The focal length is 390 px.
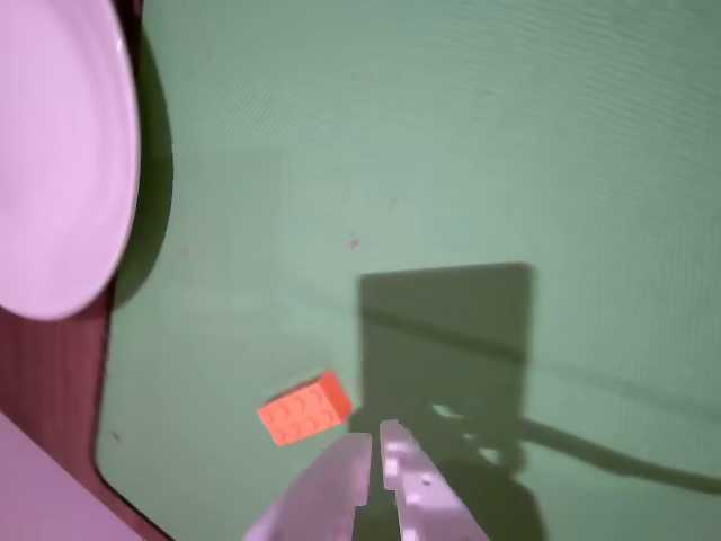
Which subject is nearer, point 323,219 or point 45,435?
point 323,219

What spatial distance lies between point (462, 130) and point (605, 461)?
0.104m

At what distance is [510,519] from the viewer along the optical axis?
0.130m

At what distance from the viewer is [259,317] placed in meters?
0.160

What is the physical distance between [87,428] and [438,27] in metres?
0.279

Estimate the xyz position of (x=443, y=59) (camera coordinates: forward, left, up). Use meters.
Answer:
(0.109, -0.032, 0.065)

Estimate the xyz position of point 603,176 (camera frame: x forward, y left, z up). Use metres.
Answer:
(0.098, -0.069, 0.030)

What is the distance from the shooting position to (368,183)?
0.126 metres

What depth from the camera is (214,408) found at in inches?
7.32

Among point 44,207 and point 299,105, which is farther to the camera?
point 44,207

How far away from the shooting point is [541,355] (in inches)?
4.51

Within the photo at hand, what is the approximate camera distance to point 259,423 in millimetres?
174

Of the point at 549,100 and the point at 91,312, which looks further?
the point at 91,312

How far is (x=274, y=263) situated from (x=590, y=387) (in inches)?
4.33

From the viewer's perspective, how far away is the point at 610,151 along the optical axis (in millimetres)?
96

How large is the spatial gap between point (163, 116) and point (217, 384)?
0.117 meters

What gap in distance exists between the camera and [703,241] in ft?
0.301
